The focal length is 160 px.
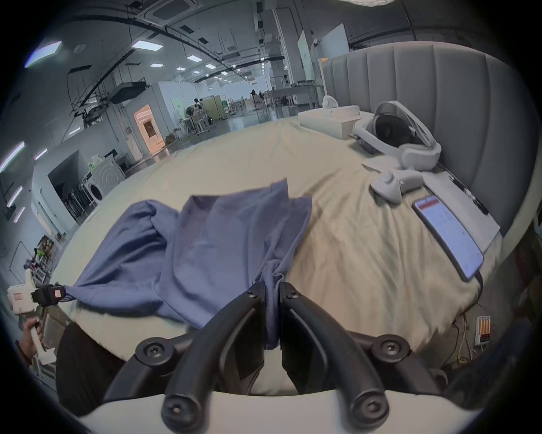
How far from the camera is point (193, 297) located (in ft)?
0.467

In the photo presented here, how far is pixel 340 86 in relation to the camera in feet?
1.933

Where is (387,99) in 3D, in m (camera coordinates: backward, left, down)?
(-0.356, -0.401, -0.407)

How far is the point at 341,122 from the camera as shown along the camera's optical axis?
422 mm

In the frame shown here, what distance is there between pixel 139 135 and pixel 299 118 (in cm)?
776.0

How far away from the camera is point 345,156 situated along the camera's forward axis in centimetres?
36.3

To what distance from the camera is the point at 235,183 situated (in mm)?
363

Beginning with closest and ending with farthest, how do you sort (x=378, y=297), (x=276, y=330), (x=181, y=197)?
(x=276, y=330)
(x=378, y=297)
(x=181, y=197)

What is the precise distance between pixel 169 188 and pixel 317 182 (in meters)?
0.457

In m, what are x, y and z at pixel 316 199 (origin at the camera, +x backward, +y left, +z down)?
(-0.264, -0.078, -0.030)

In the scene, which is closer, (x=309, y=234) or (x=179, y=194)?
(x=309, y=234)

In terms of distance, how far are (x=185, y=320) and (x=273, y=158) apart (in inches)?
16.23

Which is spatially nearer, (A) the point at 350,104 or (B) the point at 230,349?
(B) the point at 230,349

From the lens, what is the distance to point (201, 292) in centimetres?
14.4

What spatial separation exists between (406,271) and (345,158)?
0.298 meters

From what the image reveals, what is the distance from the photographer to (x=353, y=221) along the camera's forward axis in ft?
0.701

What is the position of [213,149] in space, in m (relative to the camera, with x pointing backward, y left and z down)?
(-0.670, 0.265, -0.312)

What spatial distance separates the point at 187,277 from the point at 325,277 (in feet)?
0.512

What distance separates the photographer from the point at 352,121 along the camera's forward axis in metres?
0.427

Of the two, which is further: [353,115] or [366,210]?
[353,115]

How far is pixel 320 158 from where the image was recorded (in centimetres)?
37.5

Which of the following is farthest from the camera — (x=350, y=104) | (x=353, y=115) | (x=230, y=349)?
(x=350, y=104)

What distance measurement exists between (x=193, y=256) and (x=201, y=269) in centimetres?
2.6
